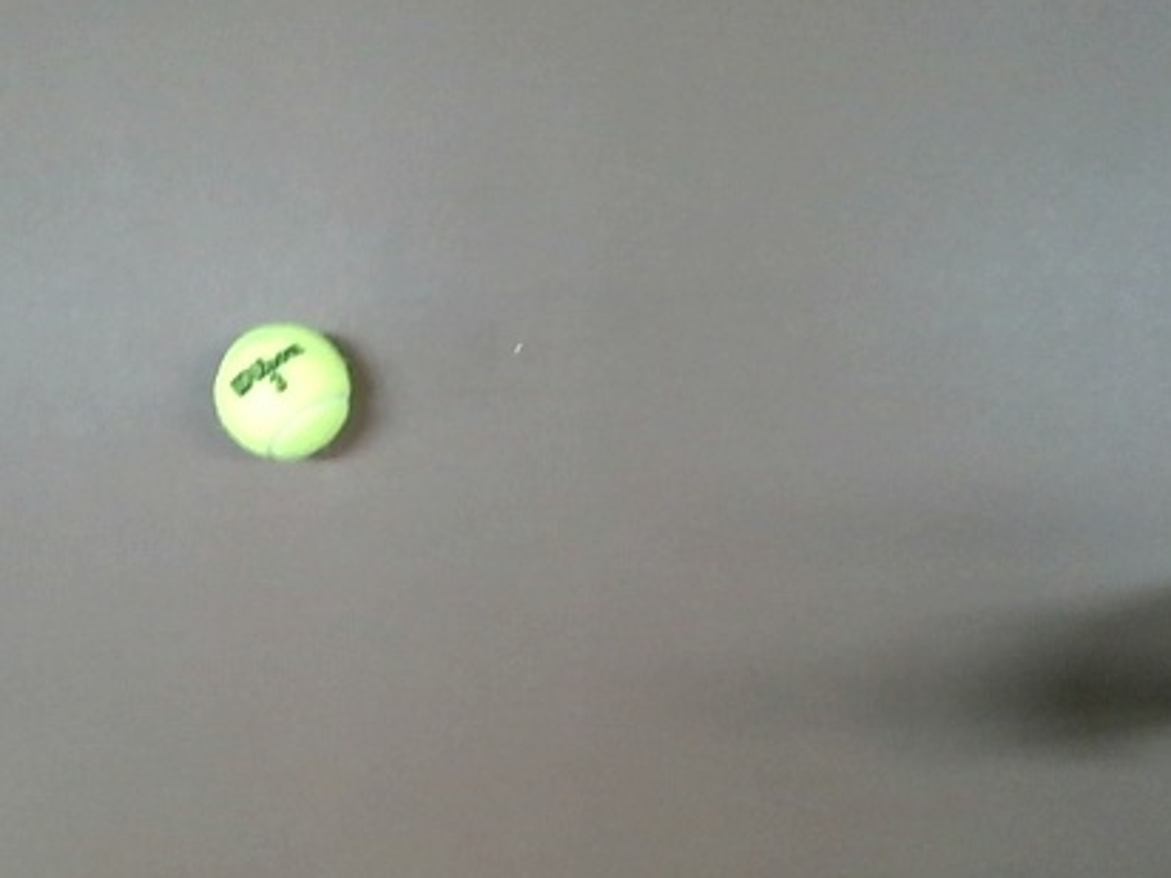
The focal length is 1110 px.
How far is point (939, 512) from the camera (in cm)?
57.5
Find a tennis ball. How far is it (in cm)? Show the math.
Position in the image: (282, 379)
Endpoints: (214, 392), (351, 392)
Size in the image = 351 - 214 = 137 px
Physical size ~ 6.9 cm
Distance = focal length * physical size / size in the image = 1110 * 6.9 / 137 = 55.9 cm
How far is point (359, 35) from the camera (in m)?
0.572
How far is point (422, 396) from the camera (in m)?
0.596
